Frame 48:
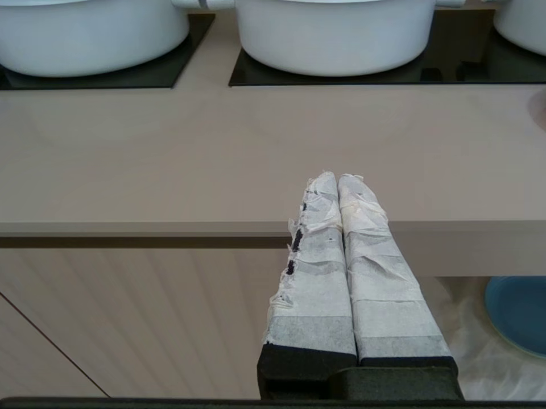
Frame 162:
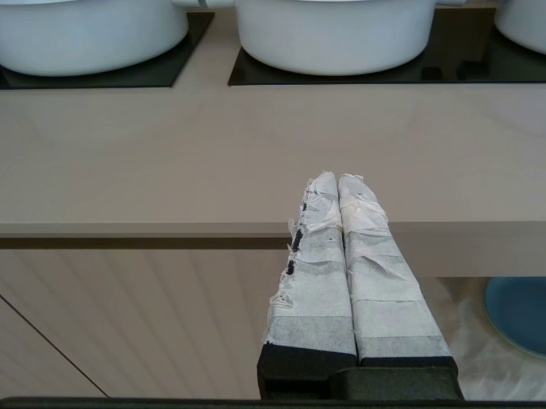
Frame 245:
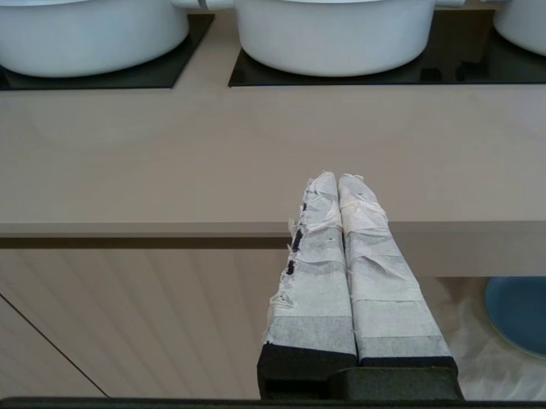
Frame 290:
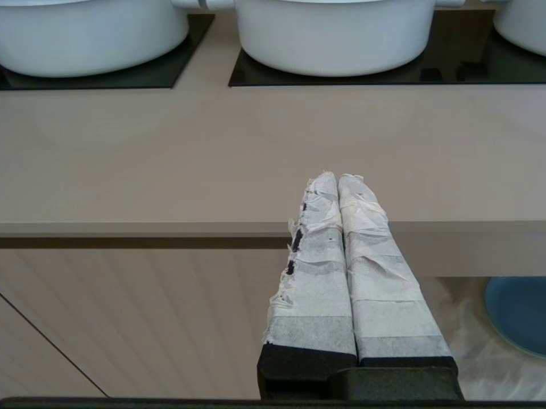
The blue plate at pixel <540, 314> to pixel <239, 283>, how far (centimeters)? roughly 62.8 cm
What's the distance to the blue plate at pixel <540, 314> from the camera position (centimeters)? roughly 66.2 cm
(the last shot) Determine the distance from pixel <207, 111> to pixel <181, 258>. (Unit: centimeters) roughly 21.0 cm
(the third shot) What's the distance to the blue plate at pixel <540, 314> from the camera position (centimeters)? roughly 66.2 cm
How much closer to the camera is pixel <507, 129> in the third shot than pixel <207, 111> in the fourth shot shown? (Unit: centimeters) 7.2 cm
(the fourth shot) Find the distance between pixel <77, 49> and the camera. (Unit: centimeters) roughly 54.4 cm
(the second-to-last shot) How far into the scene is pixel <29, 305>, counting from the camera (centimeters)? roughly 43.6 cm
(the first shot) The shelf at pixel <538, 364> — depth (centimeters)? roughly 60.8 cm
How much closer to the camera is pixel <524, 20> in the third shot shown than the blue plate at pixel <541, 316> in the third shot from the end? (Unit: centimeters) 11.2 cm
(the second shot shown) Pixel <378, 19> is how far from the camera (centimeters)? roughly 46.9 cm
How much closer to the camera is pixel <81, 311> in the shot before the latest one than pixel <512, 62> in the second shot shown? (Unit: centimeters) 9.2 cm
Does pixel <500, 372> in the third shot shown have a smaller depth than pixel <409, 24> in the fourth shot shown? nope
